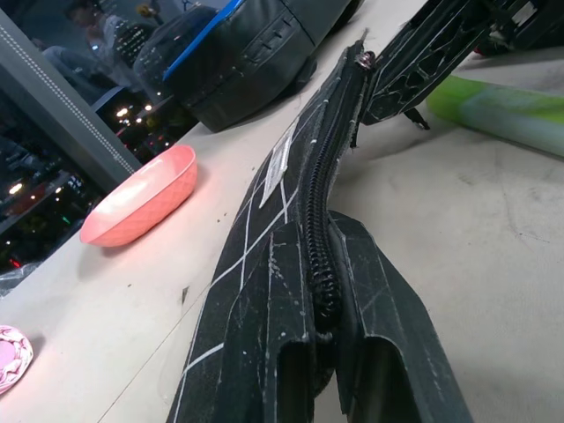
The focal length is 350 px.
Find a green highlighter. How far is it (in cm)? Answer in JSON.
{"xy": [501, 110], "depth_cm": 16.8}
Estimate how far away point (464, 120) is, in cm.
19.1
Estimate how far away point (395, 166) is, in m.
0.199
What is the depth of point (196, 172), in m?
0.366
